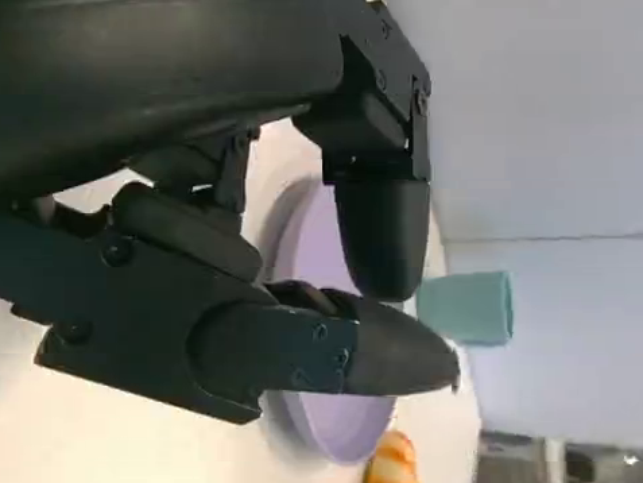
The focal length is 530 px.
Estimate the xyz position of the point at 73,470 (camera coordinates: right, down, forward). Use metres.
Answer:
(-0.092, 0.085, 0.204)

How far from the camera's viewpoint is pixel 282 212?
1.158 ft

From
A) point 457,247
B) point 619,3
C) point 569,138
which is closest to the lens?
point 619,3

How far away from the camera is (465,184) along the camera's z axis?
2.146ft

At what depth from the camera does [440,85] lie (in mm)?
589

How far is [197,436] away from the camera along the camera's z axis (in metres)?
0.267

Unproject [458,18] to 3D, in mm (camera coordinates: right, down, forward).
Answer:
(142, -232, 534)

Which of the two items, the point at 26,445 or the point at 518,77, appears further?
the point at 518,77

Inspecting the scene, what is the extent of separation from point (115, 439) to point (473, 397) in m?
0.744

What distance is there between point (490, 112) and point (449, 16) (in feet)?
0.377

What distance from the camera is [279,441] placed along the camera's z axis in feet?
1.098

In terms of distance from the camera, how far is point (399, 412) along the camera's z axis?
536mm

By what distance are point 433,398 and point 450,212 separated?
0.778 ft

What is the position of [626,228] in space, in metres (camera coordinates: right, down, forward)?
(0.351, -0.015, 0.591)

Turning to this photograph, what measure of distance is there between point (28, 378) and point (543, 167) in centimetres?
55.6

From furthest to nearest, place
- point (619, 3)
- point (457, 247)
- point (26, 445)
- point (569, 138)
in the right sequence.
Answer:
point (457, 247) > point (569, 138) > point (619, 3) > point (26, 445)

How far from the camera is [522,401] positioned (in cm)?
83.8

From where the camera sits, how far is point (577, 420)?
31.65 inches

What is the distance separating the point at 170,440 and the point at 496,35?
0.481 meters

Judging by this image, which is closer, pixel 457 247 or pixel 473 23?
pixel 473 23

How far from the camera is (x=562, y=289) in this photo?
0.680 m

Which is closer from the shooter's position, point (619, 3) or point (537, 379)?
point (619, 3)

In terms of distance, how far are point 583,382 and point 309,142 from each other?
23.60 inches
